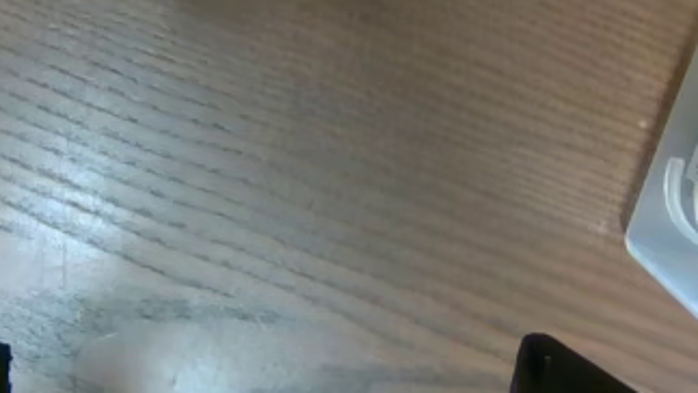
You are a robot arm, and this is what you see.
The 3D distance between the point at x=681, y=137 and the point at x=115, y=191 comes to 17.8 cm.
The distance between the camera and the point at x=681, y=137 comes out to 23.4 cm.
The distance between the camera and the point at x=154, y=109 comes out to 20.8 cm.
Taking depth into account, the point at x=578, y=141 and the point at x=457, y=363 are 8.8 cm apart.
The point at x=115, y=191 has a depth from the camera of 21.5 cm.
Weighing the point at x=63, y=39 against the point at x=457, y=363 for camera distance, the nearer is the point at x=63, y=39.
The point at x=160, y=214 sits 22.1 cm from the camera.
